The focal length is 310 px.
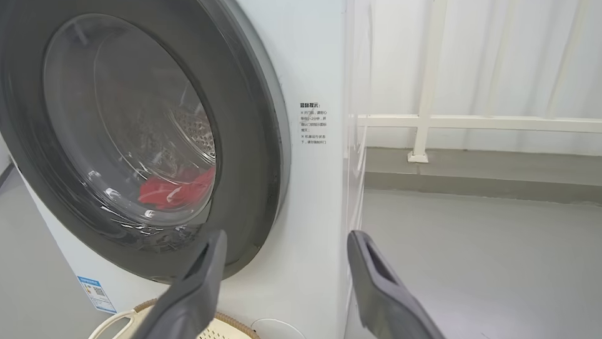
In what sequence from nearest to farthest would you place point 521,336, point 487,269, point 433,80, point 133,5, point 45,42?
point 133,5
point 45,42
point 521,336
point 487,269
point 433,80

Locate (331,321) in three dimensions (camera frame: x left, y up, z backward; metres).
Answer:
(-0.047, -0.231, -0.457)

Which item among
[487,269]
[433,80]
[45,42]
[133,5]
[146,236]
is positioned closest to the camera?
[133,5]

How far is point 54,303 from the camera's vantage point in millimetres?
705

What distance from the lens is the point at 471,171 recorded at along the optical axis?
1.031 meters

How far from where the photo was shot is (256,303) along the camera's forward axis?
1.589 ft

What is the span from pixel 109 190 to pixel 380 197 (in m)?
0.825

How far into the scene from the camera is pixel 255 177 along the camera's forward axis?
32.8 centimetres

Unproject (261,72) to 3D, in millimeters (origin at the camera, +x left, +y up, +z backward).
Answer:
(37, 90, -287)

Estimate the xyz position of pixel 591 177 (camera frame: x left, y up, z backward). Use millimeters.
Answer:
(-868, -24, -952)

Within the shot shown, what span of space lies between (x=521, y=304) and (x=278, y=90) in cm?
68.9

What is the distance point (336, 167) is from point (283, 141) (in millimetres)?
71

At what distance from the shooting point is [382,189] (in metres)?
1.091

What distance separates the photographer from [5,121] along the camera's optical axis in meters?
0.413

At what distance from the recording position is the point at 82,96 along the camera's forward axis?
1.501 ft

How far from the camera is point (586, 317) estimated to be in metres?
0.608

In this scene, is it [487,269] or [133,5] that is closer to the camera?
[133,5]

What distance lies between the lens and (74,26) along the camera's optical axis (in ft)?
1.231

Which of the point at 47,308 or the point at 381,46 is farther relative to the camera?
the point at 381,46

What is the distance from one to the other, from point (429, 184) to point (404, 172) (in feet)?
0.289

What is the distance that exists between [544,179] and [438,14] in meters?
0.578

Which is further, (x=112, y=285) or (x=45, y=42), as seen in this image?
(x=112, y=285)

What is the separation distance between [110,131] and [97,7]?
0.823ft
